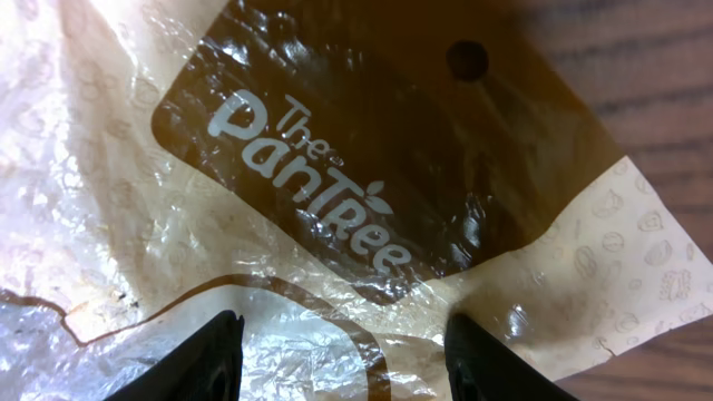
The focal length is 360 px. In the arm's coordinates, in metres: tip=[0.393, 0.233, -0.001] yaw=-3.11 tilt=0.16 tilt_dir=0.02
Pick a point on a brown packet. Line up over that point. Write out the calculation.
Brown packet: at (439, 188)
Where the gripper would land: (353, 327)
Offset right in the image: about 0.018 m
Offset up in the image: about 0.039 m
Image right, in the arm's axes = (cos(yaw), sin(yaw)) = (cos(-3.11), sin(-3.11)) = (-1.000, -0.032)
Image up, in the arm's axes = (-sin(yaw), cos(yaw)) = (0.032, -1.000)
Move = offset right * image right + offset up * image up = 0.018 * (-1.000, -0.032) + 0.039 * (0.032, -1.000) = (-0.017, -0.040) m
New position = tip + move = (0.393, 0.233) + (-0.017, -0.040) = (0.376, 0.193) m
Distance to move = sqrt((-0.017)^2 + (-0.040)^2) = 0.043 m
Lined up already (within 0.02 m)? 0.043 >= 0.02, so no
